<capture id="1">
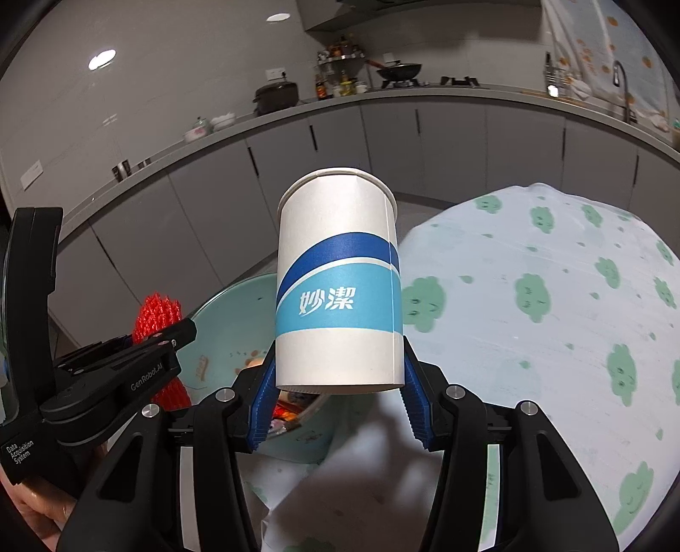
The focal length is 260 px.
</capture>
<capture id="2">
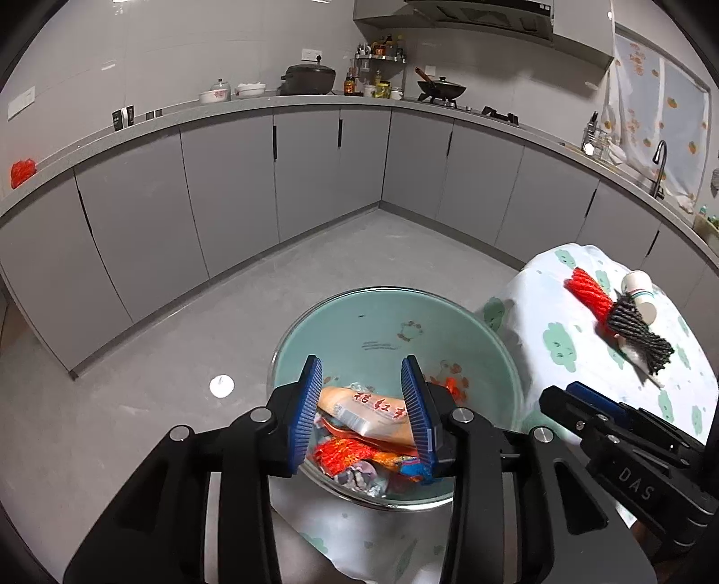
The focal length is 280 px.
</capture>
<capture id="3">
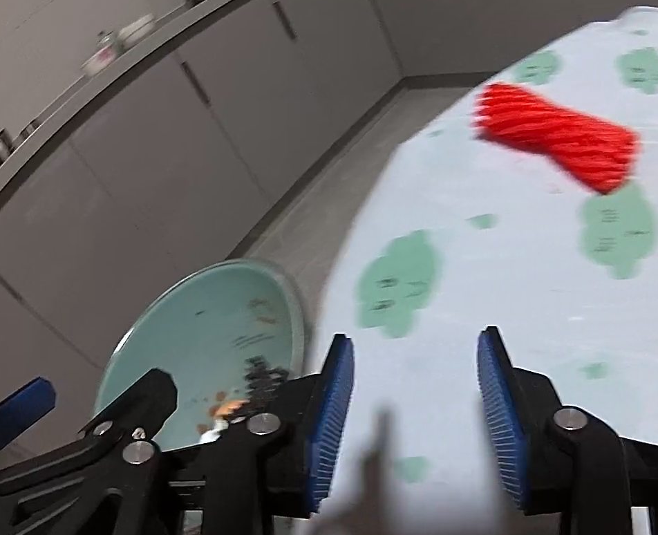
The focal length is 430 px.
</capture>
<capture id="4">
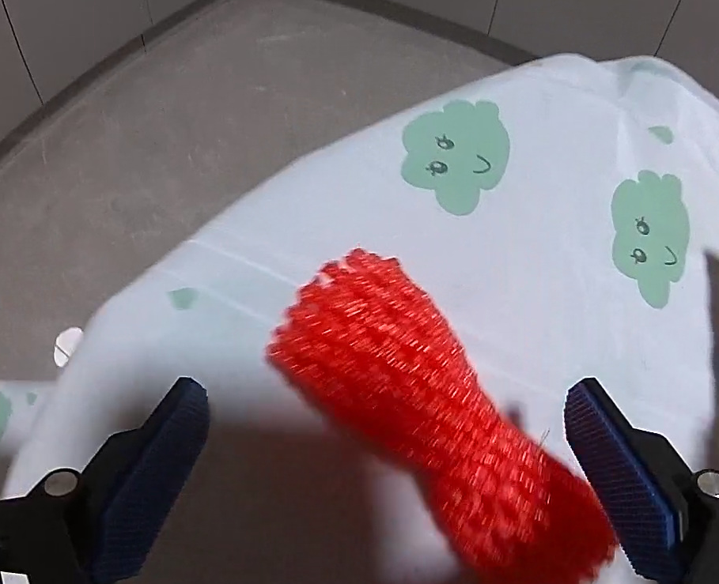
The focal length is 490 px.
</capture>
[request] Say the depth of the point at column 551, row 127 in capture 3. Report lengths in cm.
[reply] 21.6
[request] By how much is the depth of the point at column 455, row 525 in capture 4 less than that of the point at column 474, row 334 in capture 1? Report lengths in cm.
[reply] 8.1
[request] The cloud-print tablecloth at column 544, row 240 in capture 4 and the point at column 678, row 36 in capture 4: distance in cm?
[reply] 110.4
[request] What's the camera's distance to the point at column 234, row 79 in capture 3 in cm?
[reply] 121.9
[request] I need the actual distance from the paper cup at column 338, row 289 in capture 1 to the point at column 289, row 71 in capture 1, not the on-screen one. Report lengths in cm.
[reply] 215.0
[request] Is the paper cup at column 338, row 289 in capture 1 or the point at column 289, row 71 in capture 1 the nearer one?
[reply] paper cup at column 338, row 289 in capture 1
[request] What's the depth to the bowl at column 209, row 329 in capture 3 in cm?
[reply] 38.4
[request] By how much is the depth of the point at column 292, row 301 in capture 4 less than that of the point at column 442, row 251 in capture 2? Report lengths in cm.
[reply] 138.7
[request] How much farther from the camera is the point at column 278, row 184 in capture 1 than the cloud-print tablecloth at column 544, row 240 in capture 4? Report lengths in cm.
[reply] 108.6
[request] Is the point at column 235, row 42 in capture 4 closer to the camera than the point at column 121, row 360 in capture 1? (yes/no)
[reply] No
